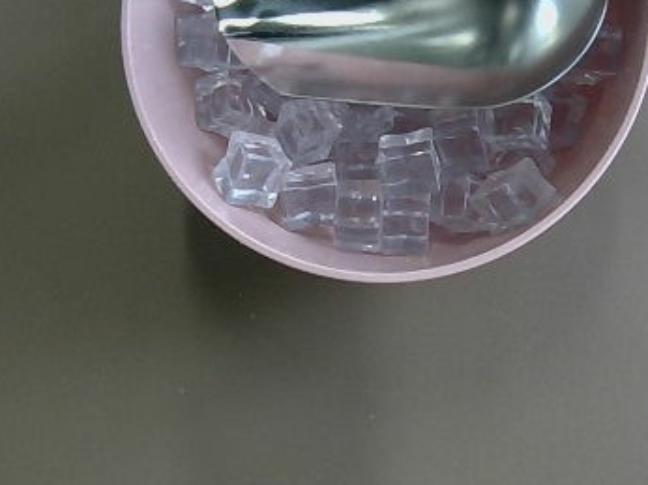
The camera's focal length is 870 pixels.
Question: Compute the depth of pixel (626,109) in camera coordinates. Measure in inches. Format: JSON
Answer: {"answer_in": 12}

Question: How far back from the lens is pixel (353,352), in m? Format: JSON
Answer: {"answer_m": 0.40}

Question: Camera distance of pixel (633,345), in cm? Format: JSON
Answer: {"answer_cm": 38}

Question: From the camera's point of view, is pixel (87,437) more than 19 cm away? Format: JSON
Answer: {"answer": true}

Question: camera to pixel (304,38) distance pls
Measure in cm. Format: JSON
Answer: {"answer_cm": 33}

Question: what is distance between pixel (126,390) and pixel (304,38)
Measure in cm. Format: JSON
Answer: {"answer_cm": 19}

